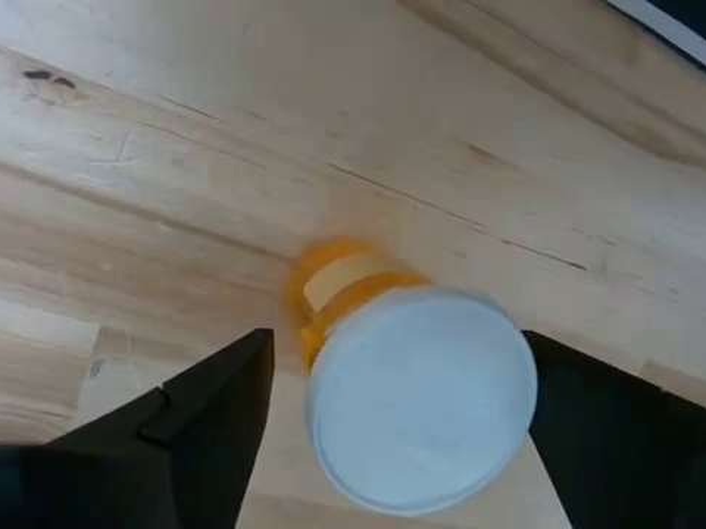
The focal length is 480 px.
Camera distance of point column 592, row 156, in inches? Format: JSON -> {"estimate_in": 6.3}
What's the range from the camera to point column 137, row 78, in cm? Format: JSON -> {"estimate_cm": 12.1}
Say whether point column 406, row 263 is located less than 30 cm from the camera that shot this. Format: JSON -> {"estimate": true}
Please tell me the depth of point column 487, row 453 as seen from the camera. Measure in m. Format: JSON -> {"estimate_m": 0.095}
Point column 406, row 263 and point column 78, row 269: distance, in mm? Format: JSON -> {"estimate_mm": 95}
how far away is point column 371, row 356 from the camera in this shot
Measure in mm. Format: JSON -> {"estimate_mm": 85}
